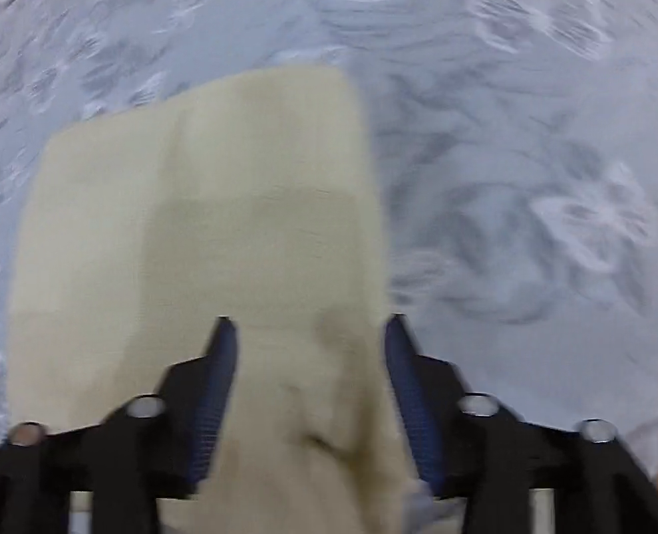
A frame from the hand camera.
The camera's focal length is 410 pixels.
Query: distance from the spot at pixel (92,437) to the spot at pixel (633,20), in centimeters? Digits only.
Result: 38.5
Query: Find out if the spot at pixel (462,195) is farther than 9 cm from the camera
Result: yep
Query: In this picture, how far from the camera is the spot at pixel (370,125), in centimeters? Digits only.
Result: 25.0
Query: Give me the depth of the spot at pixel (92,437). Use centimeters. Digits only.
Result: 6.6
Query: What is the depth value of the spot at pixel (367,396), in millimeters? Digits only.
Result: 143
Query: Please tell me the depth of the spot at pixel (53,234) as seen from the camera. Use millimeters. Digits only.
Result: 222
